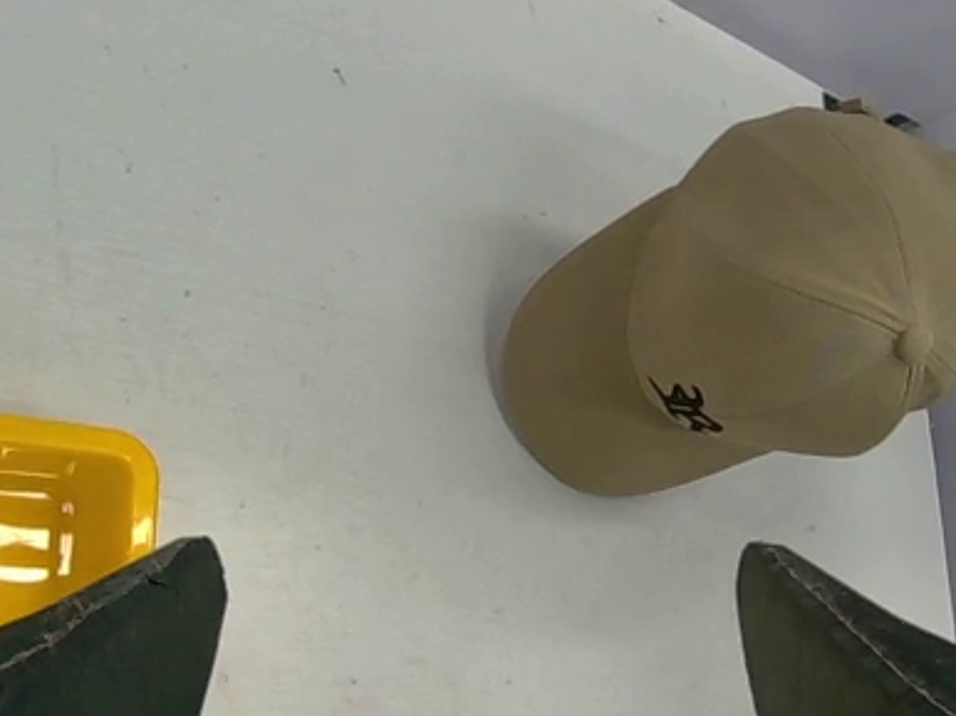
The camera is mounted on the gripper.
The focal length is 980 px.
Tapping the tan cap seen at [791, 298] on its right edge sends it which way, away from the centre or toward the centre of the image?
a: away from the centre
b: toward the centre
b
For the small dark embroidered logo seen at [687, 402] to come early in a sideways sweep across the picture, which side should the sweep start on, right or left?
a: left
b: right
b
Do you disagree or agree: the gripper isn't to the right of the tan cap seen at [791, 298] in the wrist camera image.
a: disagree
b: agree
b
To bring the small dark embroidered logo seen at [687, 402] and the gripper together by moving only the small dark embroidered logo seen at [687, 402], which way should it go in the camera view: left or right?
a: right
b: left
b
